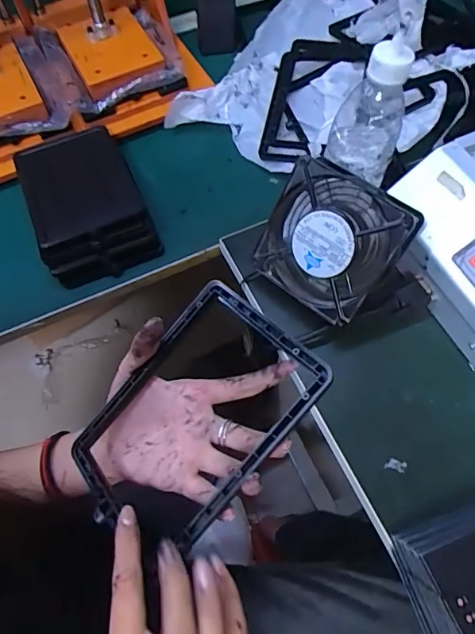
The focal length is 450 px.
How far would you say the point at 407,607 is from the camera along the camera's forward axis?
19.46 inches

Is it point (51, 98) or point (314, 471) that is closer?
point (51, 98)

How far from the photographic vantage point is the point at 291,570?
20.85 inches

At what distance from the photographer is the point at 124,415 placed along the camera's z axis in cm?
33.7

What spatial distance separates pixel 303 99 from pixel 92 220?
31.9 centimetres

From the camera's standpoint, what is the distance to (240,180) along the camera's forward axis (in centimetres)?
56.6

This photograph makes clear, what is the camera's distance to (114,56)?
578 millimetres

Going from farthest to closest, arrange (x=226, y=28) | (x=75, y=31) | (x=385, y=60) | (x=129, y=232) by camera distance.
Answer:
(x=226, y=28), (x=75, y=31), (x=129, y=232), (x=385, y=60)

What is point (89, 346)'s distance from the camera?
1.296 metres

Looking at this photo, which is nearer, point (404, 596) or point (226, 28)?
point (404, 596)

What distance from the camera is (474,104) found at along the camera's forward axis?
1.955ft

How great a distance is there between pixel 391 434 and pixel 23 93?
57.3 centimetres

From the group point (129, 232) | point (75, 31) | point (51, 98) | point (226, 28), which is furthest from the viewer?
point (226, 28)

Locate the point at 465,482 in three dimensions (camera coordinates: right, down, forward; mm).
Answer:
(194, 140, 383)

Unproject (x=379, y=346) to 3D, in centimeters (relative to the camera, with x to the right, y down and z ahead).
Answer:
(15.8, 3.3, 50.2)

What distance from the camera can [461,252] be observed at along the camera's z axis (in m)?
0.374

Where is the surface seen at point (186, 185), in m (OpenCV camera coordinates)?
(-0.064, -0.164, 0.562)

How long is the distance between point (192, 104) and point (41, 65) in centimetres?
20.3

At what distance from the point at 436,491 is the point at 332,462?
0.740 meters

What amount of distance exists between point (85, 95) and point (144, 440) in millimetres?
455

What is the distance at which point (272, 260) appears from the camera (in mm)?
448

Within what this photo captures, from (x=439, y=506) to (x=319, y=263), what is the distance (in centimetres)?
22.8

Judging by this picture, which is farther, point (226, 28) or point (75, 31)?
point (226, 28)
